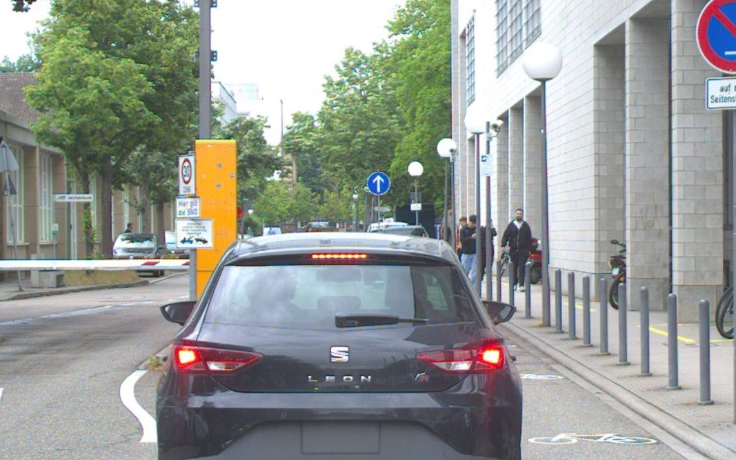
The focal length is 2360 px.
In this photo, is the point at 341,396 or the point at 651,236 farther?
the point at 651,236

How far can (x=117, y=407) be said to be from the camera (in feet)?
63.1

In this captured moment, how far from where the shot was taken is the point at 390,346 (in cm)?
1044

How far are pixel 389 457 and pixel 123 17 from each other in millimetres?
57919

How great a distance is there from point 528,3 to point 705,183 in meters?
32.8

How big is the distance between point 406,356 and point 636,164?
3375 centimetres

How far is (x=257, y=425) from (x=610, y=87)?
113 feet

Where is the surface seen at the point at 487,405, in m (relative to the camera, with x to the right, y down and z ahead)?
(0.53, 0.78, 10.49)

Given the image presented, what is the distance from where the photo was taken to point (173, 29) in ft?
224

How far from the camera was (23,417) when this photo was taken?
18398 millimetres

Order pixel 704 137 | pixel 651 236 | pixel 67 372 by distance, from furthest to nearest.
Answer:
pixel 651 236 > pixel 704 137 > pixel 67 372

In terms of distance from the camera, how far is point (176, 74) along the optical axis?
70763mm

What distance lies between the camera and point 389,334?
34.4ft

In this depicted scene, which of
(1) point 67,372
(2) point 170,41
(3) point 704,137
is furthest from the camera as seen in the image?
(2) point 170,41

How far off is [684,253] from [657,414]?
1970cm

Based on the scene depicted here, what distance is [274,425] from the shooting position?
10319mm

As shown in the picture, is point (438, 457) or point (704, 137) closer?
point (438, 457)

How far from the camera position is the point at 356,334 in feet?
34.5

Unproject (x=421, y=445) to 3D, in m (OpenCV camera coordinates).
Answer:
(0.23, 0.94, 10.36)

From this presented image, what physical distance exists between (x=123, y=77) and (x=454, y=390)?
57.8 m

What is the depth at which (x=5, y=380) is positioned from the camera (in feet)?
75.1

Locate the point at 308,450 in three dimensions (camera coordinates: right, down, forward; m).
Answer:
(-0.26, 0.96, 10.33)
